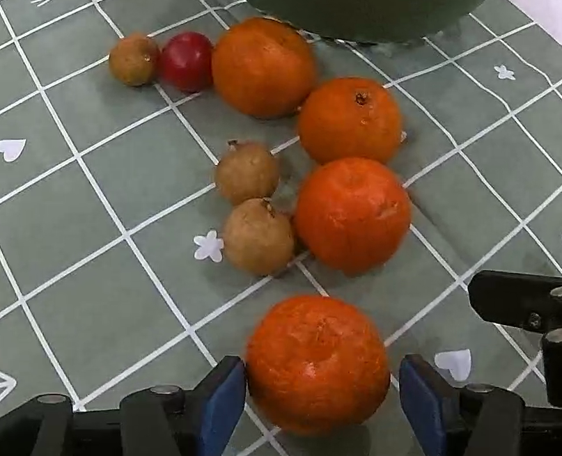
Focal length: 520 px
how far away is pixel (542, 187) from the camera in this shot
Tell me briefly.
Somewhere near 9.3 inches.
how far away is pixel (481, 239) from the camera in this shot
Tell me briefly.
Somewhere near 8.5 inches.
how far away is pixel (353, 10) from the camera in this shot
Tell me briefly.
Somewhere near 8.7 inches.
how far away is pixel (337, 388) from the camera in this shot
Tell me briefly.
Somewhere near 5.2 inches.
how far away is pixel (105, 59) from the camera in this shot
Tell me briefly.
Somewhere near 9.5 inches.
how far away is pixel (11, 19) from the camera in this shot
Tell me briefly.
Somewhere near 9.9 inches.
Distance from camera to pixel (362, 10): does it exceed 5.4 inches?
yes
